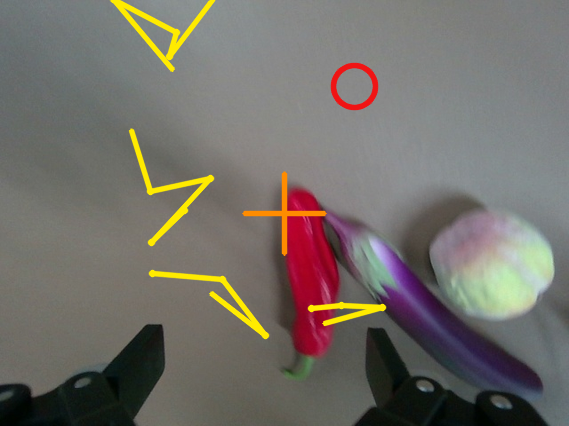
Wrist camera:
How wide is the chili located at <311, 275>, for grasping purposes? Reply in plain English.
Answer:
To grasp the chili located at <311, 275>, the gripper must open about 3.8 cm.
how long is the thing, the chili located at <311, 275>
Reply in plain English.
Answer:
Tip to tip, the chili located at <311, 275> measures about 13.2 cm.
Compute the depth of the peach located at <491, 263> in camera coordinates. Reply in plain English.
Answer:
The range from the camera to the peach located at <491, 263> is 22.5 cm.
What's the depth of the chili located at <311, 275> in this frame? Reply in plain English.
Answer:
The distance from the camera to the chili located at <311, 275> is 25.5 cm.
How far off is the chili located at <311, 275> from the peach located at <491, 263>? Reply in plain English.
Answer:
The segment joining the peach located at <491, 263> and the chili located at <311, 275> has a length of 12.1 cm.
